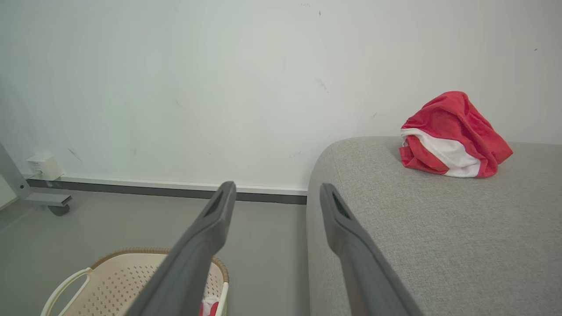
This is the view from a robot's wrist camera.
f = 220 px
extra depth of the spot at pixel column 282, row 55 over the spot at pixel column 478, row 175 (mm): 242
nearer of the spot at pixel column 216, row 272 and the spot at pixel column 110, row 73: spot at pixel column 216, row 272
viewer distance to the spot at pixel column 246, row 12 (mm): 501
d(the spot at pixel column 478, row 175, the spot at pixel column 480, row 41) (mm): 406
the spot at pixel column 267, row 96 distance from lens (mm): 597
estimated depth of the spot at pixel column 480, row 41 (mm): 488
